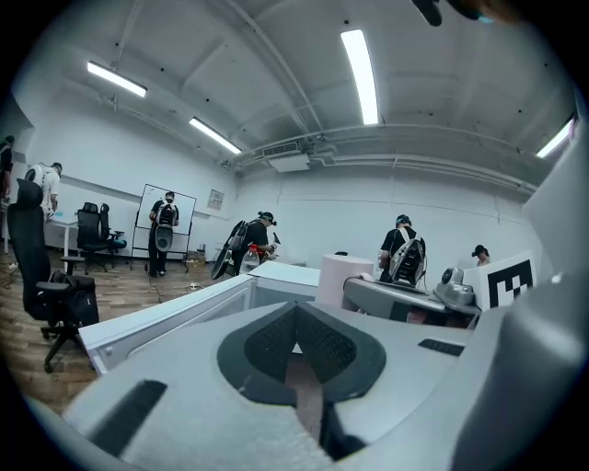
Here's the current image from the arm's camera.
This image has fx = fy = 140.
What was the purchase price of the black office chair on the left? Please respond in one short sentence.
The price of the chair cannot be determined from the photo.
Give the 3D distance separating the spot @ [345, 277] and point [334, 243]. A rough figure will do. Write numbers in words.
Two hundred sixty centimetres.
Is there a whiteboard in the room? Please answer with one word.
Yes
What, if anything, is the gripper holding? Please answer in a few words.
Nothing appears to be held.
